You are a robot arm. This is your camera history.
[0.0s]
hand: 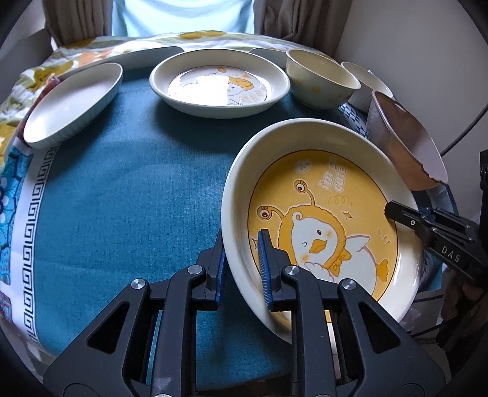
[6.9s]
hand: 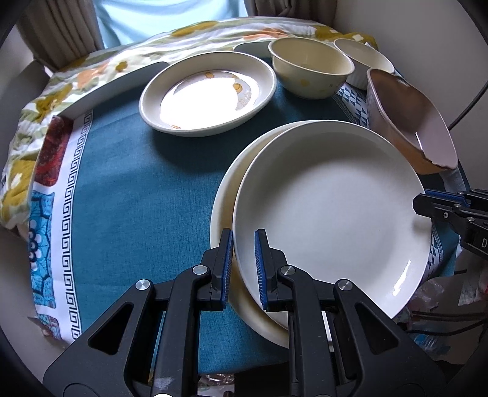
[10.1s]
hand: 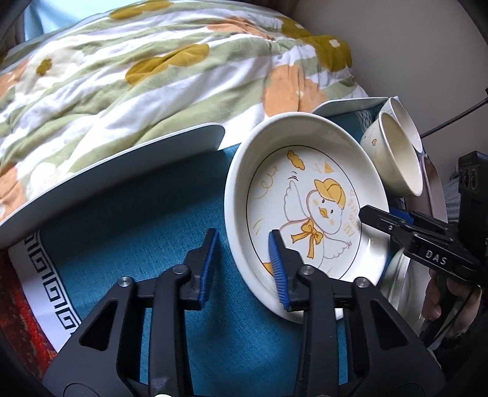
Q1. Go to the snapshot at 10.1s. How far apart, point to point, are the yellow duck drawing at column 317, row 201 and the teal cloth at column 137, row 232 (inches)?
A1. Around 5.7 inches.

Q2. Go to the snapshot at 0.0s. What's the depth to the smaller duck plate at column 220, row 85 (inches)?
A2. 8.7 inches, roughly.

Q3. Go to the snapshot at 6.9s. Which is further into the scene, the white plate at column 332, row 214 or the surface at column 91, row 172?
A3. The surface at column 91, row 172 lies farther out.

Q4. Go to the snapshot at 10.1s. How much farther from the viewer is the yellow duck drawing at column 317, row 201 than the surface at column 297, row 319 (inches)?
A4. About 2.7 inches further away.

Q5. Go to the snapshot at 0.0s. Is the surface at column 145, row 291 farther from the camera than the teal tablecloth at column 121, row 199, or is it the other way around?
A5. The teal tablecloth at column 121, row 199 lies farther out.

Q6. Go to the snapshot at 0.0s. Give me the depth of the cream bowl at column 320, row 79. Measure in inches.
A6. 7.0 inches, roughly.

